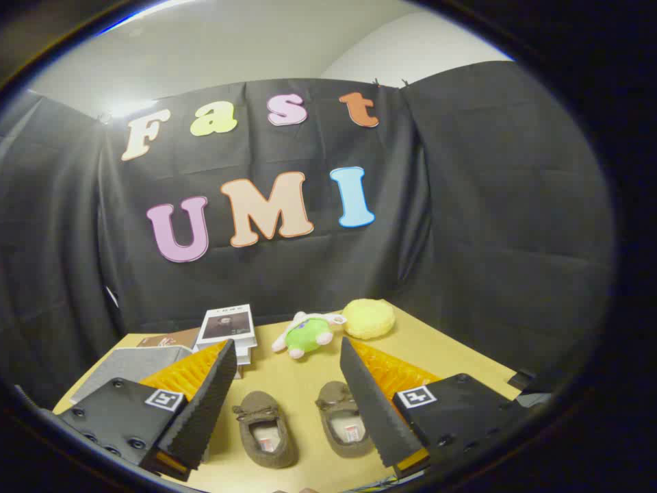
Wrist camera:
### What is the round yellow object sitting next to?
It is next to a green and white plush toy.

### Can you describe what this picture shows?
A fisheye view past two black and orange gripper jaws shows a light wooden table with brown shoes, a plush toy, a round yellow object and some books, in front of a black curtain with colorful letters spelling "Fast UMI".

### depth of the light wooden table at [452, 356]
I'd estimate 18.5in.

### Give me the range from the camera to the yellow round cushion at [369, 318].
About 25.3in.

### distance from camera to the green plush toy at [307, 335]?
I'd say 22.7in.

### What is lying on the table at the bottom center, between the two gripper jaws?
A pair of brown shoes

